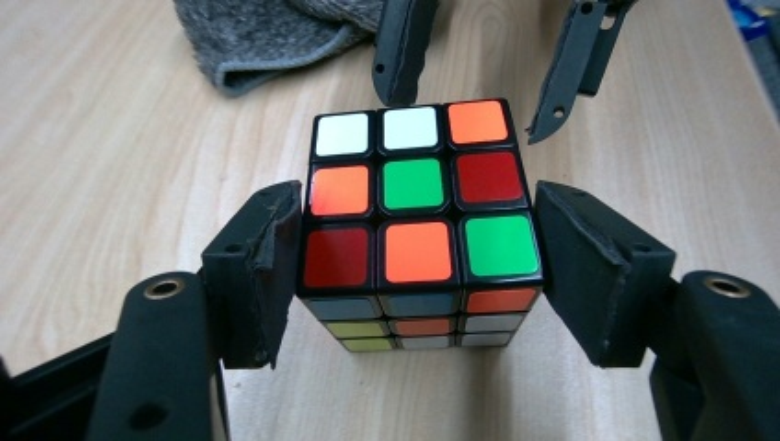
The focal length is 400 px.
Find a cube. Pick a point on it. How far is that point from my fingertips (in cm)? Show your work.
Where the fingertips would meet: at (425, 227), depth ≈ 11.2 cm
Cube: at (418, 193), depth ≈ 9.0 cm
Ahead = object depth − fingertip depth = 9.0 − 11.2 = -2.2 cm
Right of the fingertips ≈ -0.3 cm
Down from the fingertips ≈ -0.8 cm
Straight-line distance = √(ahead² + right² + down²) = √((-2.2)² + (-0.3)² + (-0.8)²) = 2.4 cm
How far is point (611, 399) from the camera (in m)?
0.12
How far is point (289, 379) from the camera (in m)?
0.14
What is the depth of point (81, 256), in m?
0.17
